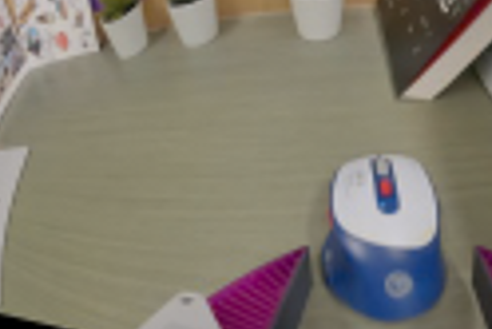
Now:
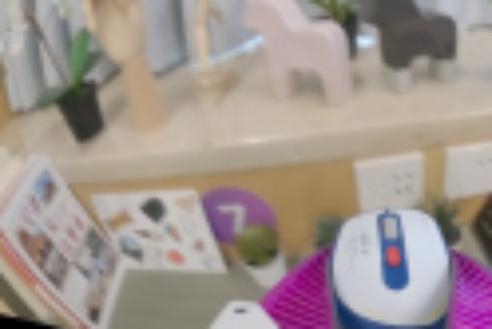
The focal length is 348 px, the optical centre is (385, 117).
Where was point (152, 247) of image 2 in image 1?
[47, 33]
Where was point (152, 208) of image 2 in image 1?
out of view
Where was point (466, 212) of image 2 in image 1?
out of view
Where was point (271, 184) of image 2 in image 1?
out of view
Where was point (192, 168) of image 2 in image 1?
out of view
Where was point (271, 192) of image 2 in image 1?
out of view
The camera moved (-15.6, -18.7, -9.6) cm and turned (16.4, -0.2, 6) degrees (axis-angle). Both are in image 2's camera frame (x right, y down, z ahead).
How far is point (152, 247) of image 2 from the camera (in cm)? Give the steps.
Match in image 1: (47, 33)
Lens distortion: too large to triangulate
Depth by eye: about 42.2 cm
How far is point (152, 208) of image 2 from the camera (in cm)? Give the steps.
Match in image 1: out of view, so can't triangulate
Depth by eye: about 40.1 cm
